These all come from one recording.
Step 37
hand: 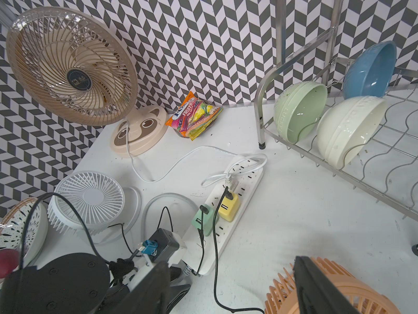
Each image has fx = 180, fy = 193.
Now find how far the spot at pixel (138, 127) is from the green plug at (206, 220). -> I'd say 0.385 metres.
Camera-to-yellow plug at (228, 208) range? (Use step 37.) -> Estimated at 0.325 metres.
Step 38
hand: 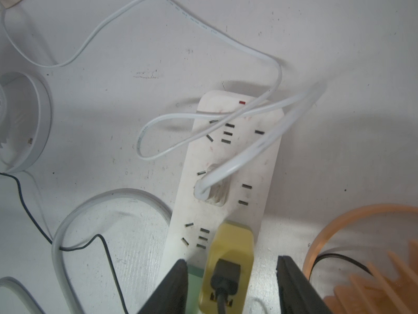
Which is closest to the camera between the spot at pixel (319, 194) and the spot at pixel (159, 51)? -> It looks like the spot at pixel (319, 194) is nearer.
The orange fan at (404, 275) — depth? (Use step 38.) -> Around 0.124 metres.
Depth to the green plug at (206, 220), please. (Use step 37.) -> About 0.337 metres.
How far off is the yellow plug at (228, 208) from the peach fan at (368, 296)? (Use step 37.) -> About 0.201 metres.
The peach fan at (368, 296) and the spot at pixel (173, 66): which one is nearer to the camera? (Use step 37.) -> Should be the peach fan at (368, 296).
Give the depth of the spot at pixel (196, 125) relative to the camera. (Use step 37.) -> About 0.501 metres.
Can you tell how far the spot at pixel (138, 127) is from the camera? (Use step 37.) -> 0.575 metres or so.
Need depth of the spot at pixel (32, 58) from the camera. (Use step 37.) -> Maybe 0.397 metres.
